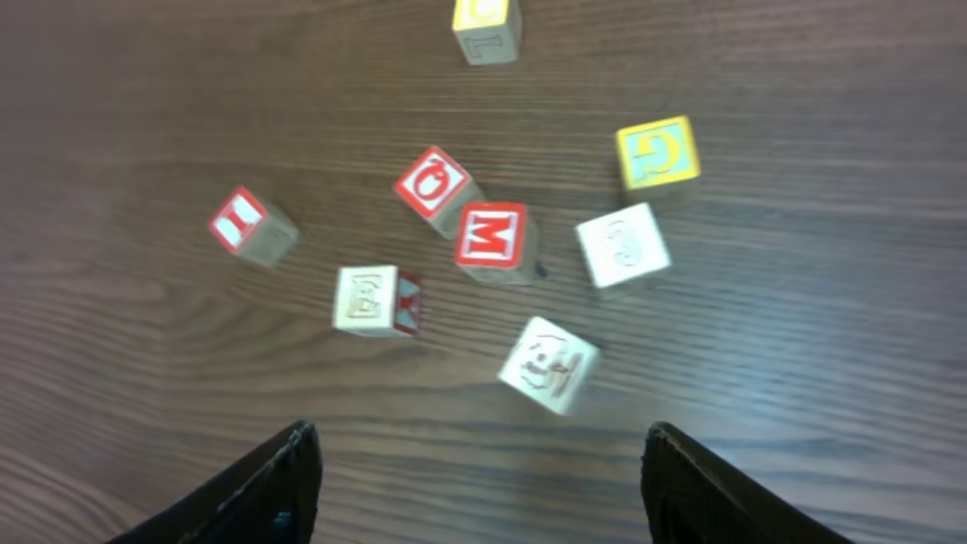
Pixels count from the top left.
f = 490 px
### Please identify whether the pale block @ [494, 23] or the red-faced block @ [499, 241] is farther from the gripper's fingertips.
The pale block.

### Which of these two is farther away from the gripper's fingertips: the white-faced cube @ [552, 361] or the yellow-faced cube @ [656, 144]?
The yellow-faced cube.

